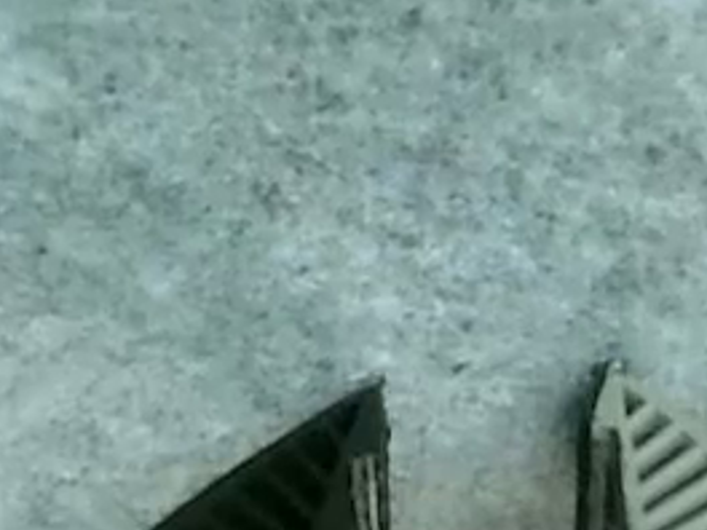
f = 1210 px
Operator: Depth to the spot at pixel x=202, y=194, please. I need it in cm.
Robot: Around 11.2 cm
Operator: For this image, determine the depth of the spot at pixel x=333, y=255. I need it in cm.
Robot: Around 11.3 cm
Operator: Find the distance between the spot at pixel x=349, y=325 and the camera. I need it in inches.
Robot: Around 4.6 in
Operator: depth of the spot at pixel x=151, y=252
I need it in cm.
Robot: Around 11.5 cm
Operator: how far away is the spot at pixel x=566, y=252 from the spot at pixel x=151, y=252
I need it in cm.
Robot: Around 3.9 cm
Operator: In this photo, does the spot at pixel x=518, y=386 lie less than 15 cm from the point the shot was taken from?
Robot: Yes
